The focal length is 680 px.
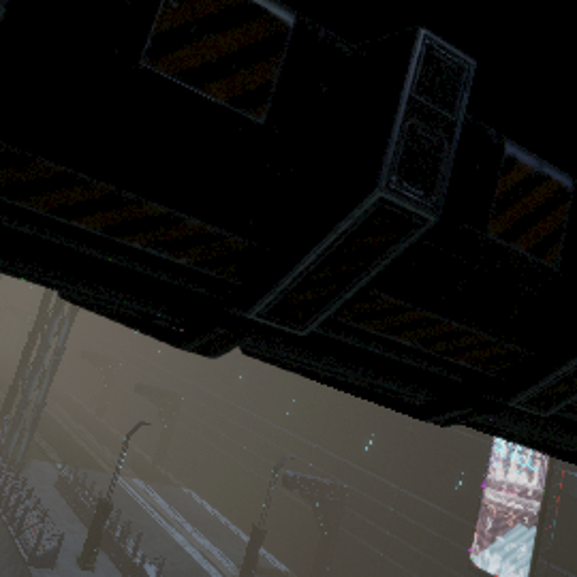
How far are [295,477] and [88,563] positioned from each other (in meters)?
9.97

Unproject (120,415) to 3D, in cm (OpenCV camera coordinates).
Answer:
(-1393, 982, 5779)

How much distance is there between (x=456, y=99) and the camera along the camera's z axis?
6.80ft

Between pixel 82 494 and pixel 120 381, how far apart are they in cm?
2565

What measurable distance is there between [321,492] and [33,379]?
618 inches

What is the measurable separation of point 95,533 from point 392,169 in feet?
94.8

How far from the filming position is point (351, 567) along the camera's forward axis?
1368 inches

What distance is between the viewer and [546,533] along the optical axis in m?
28.0

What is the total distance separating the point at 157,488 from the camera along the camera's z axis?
1730 inches

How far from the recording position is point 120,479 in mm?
42883

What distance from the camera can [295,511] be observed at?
125ft

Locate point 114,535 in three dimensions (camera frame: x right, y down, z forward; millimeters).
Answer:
(-7509, 10014, 30802)

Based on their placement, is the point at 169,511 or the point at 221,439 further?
the point at 221,439

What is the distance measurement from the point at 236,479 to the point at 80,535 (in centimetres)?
1313

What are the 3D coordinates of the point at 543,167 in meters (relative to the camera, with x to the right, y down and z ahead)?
(0.91, -0.46, 2.54)

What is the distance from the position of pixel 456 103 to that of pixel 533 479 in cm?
2871

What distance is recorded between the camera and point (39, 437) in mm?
46042

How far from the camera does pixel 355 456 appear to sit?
36210 millimetres

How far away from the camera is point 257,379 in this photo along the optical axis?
44.3m
